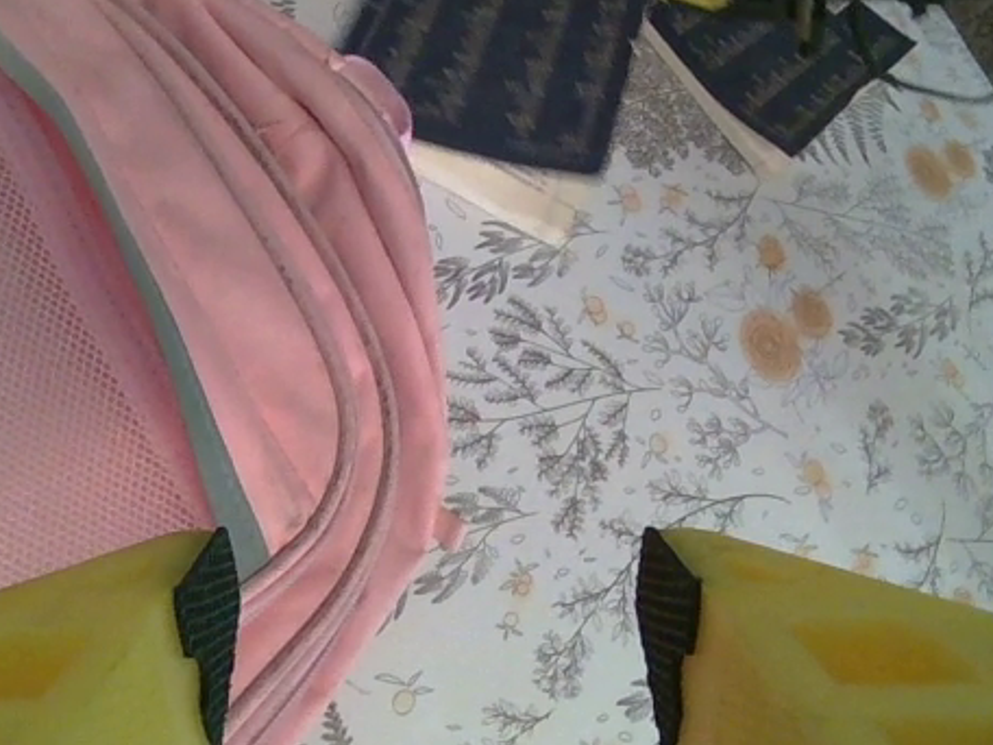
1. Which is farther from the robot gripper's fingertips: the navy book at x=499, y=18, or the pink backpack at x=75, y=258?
navy book
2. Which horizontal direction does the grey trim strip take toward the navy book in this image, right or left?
right
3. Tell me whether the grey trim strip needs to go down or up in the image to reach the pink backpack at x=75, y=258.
up
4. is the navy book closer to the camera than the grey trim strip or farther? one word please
farther
